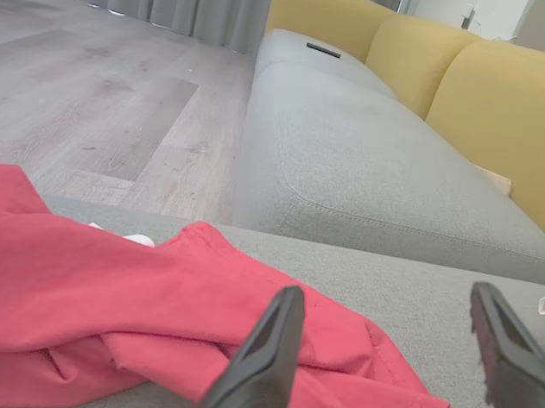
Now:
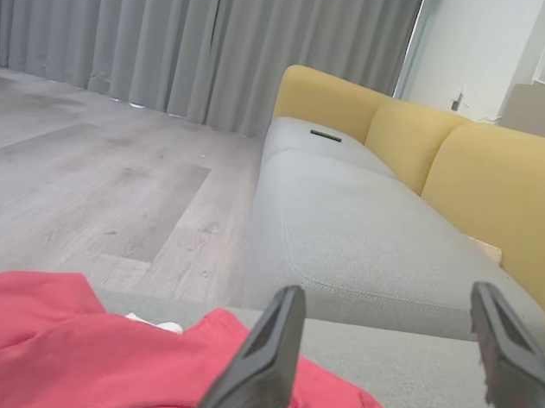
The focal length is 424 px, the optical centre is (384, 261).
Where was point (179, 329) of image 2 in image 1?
[149, 242]
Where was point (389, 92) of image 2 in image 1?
[394, 6]
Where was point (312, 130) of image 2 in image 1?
[308, 44]
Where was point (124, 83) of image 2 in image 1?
out of view
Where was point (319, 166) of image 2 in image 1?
[316, 80]
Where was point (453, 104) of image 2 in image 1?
[464, 21]
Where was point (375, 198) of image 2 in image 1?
[377, 118]
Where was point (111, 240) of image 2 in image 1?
[90, 156]
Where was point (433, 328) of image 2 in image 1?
[438, 258]
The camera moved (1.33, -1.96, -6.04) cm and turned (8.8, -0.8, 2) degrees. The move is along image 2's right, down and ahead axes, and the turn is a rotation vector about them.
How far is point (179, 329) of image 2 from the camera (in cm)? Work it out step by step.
In image 1: (149, 242)
Lens distortion: small
With the camera's turn undone = (149, 242) rotated by (-8.8, 0.8, -2) degrees = (156, 315)
Shift in x = 156 - 179 = -23 px
Pixels from centre = 156 - 384 = -228 px
Depth = (focal length * move right - pixels from centre * move ahead) / shift = (424 * 1.33 - (-228) * (-6.04)) / (-23) = (563.92 - 1377.12) / (-23) = -813.2 / (-23) = 35.4 cm
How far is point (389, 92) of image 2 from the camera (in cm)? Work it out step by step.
In image 1: (394, 6)
Lens distortion: small
With the camera's turn undone = (394, 6) rotated by (-8.8, 0.8, -2) degrees = (392, 87)
Shift in y = 87 - 92 = -5 px, too small to triangulate
Estimated depth ≈ 363.1 cm
